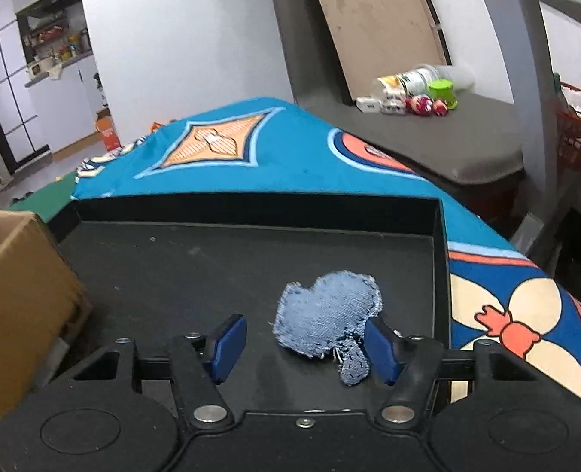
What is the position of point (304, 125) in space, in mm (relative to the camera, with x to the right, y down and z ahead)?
(18, -152, 421)

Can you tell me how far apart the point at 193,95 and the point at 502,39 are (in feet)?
4.66

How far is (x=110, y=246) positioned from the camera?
284 millimetres

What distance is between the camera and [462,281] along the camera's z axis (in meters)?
0.18

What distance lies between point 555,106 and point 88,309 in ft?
1.60

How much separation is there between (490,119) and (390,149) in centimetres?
26.8

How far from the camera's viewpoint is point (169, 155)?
0.44m

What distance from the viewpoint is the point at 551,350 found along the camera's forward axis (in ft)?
0.43

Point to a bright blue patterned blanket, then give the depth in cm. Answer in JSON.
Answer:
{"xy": [296, 154], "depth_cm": 35.8}

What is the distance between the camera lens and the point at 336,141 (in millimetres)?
363

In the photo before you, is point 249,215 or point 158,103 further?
point 158,103

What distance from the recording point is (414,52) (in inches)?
24.75

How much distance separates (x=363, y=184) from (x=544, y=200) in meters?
0.33

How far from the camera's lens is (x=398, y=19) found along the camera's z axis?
604 mm

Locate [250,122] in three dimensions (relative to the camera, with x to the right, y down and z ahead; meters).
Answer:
(-0.062, -0.174, 0.467)

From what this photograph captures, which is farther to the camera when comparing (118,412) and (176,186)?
(176,186)

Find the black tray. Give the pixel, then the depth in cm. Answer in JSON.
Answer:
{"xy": [218, 269], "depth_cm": 23.2}

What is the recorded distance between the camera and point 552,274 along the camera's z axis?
40.0 cm

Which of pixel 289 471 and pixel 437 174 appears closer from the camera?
pixel 289 471

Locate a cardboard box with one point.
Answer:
[8,288]
